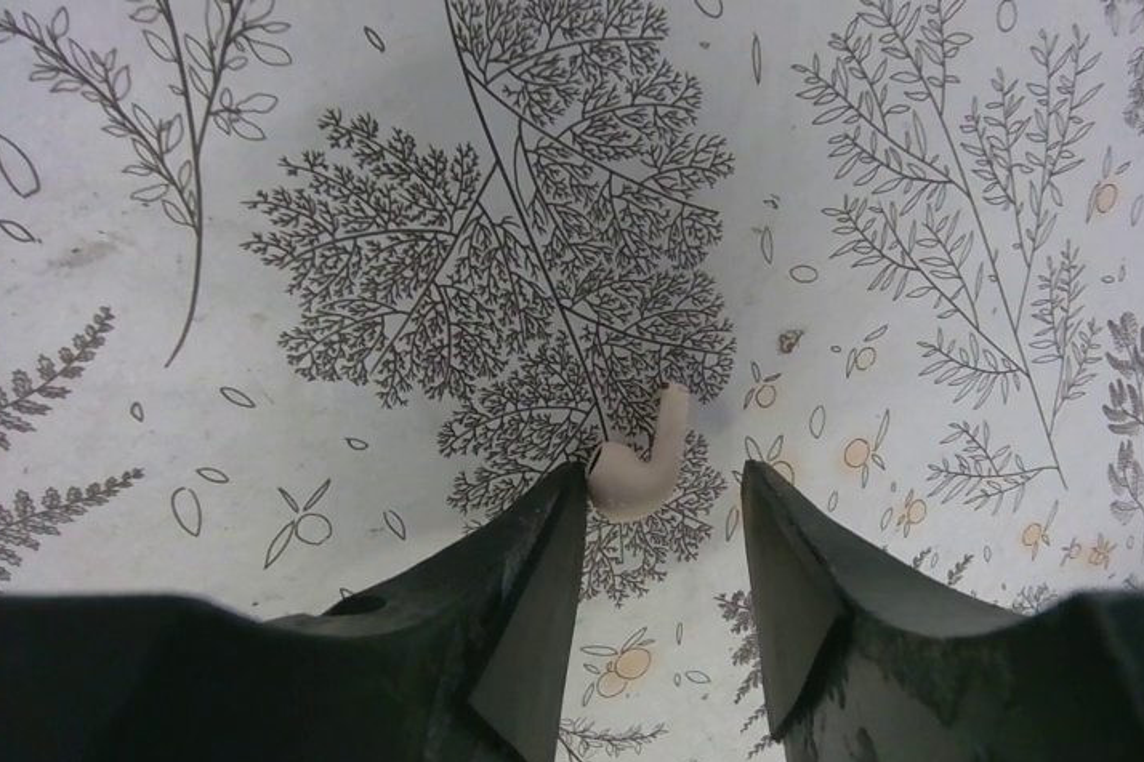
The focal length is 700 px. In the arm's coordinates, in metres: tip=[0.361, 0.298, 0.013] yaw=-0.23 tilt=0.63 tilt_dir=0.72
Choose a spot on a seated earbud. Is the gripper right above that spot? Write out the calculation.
Seated earbud: at (628, 481)
Spot straight below the gripper: (651, 464)
Offset right in the picture ≈ -0.006 m
Offset up in the picture ≈ -0.002 m
Picture right, in the arm's axes = (cos(yaw), sin(yaw)) = (cos(-0.23), sin(-0.23)) = (0.974, -0.228)
Picture up, in the arm's axes = (-sin(yaw), cos(yaw)) = (0.228, 0.974)
Move = offset right × picture right + offset up × picture up = -0.006 × (0.974, -0.228) + (-0.002) × (0.228, 0.974) = (-0.006, -0.001) m
Target = tip + move = (0.361, 0.298) + (-0.006, -0.001) = (0.355, 0.297) m
Distance to move = √((-0.006)² + (-0.001)²) = 0.006 m
Lined up (within 0.02 m)? 0.006 < 0.02, so yes
